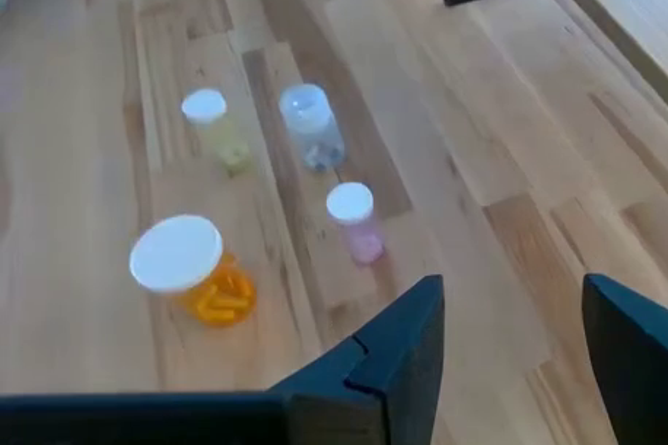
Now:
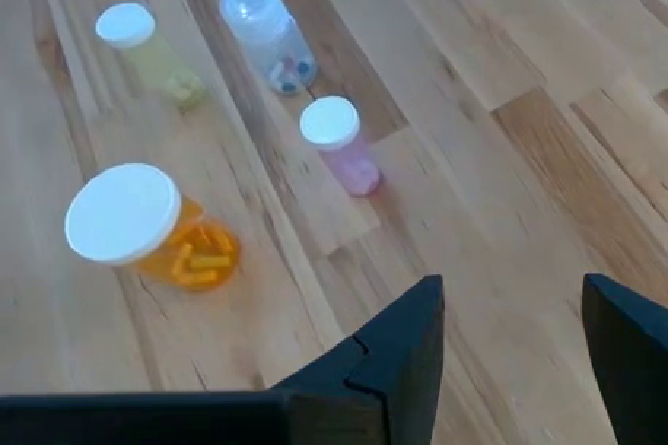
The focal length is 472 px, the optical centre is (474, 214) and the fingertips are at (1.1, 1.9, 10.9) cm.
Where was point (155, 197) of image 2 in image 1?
[205, 244]
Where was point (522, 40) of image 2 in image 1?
[517, 151]
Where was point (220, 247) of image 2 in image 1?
[242, 291]
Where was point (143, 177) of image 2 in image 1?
[199, 227]
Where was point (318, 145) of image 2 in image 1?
[338, 219]
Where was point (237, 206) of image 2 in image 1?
[260, 258]
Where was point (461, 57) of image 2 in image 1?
[464, 160]
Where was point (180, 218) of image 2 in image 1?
[219, 263]
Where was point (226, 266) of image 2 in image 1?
[244, 308]
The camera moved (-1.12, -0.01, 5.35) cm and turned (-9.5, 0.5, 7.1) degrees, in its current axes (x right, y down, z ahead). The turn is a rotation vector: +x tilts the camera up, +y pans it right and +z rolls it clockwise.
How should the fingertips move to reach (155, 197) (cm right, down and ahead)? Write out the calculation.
In image 1: (205, 244)
Lens distortion: small
Corrected for the turn = (205, 244) rotated by (9.5, -0.5, -7.1) degrees = (201, 199)
Disparity in x = 201 − 155 = 46 px
Pixels from centre = 201 − 474 = -273 px
Depth = (focal length × move right − pixels from centre × move ahead) / disparity = (472 × (-1.12) − (-273) × 5.35) / 46 = (-528.64 − (-1460.55)) / 46 = 931.91 / 46 = 20.3 cm
Right of the camera ≈ -13.9 cm
Down from the camera ≈ -0.7 cm
From the fingertips = (right, down, depth) − fingertips = (-13.9, -0.7, 20.3) − (1.1, 1.9, 10.9) = (-15.0, -2.6, 9.4) cm
Is that point where the fingertips would close? no
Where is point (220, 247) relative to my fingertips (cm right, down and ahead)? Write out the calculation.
In image 1: (242, 291)
Lens distortion: small
Corrected for the turn = (242, 291) rotated by (9.5, -0.5, -7.1) degrees = (247, 240)
Disparity in x = 247 − 220 = 27 px
Pixels from centre = 247 − 474 = -227 px
Depth = (focal length × move right − pixels from centre × move ahead) / disparity = (472 × (-1.12) − (-227) × 5.35) / 27 = (-528.64 − (-1214.45)) / 27 = 685.81 / 27 = 25.4 cm
Right of the camera = (x − centre x) × depth / focal length = (220 − 474) × 25.4 / 472 = -13.7 cm
Down from the camera = (y − centre y) × depth / focal length = (247 − 214) × 25.4 / 472 = 1.8 cm
From the fingertips = (right, down, depth) − fingertips = (-13.7, 1.8, 25.4) − (1.1, 1.9, 10.9) = (-14.8, -0.1, 14.5) cm
Is that point where the fingertips would close? no
